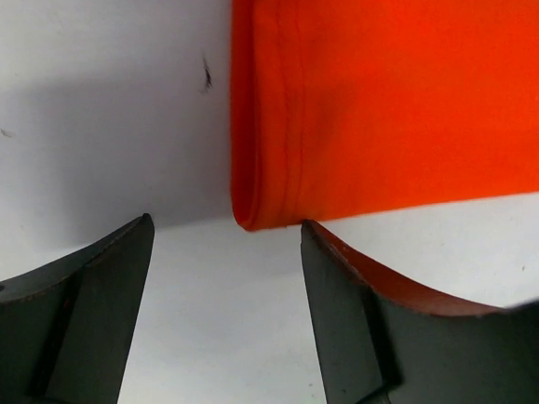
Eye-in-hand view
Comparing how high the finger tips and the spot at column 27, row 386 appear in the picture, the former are higher.
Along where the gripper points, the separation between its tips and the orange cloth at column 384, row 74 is 4 centimetres.
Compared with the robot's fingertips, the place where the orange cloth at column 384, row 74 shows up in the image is higher.
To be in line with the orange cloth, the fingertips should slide 6 centimetres to the right.
